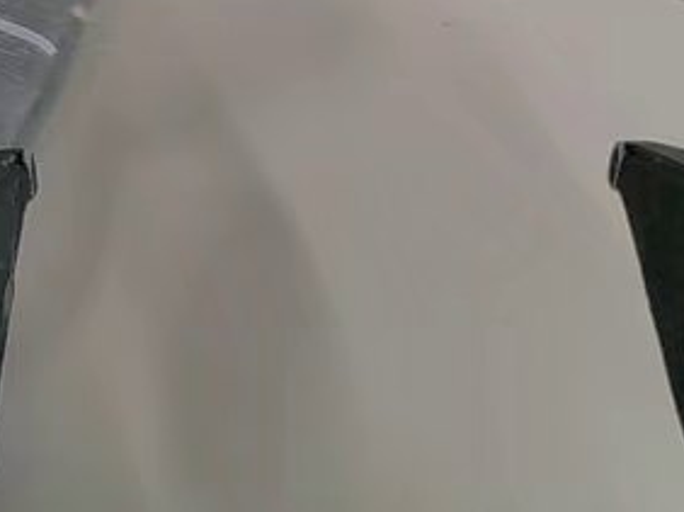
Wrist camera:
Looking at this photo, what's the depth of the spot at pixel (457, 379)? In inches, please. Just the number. 5.8
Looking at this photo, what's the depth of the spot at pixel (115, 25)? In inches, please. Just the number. 6.9
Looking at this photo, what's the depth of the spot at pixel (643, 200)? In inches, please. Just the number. 3.9
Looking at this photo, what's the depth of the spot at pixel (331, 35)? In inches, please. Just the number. 7.6
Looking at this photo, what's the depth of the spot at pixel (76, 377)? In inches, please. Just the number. 5.1
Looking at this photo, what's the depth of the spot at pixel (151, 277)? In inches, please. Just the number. 5.6
